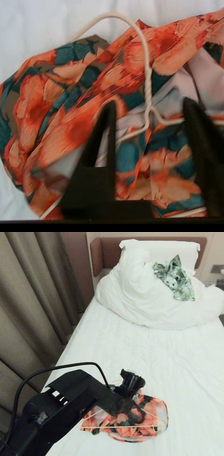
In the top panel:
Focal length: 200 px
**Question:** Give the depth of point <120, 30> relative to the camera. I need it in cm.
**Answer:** 24.8 centimetres or so.

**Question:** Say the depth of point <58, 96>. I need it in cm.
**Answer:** About 20.7 centimetres from the camera.

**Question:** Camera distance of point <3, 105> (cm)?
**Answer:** Roughly 23.1 centimetres.

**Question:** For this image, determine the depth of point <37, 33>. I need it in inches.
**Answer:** It's about 10.9 inches away.

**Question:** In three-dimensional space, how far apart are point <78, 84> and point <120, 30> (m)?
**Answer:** I get 0.099 metres.

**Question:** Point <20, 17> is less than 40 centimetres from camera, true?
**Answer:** Yes

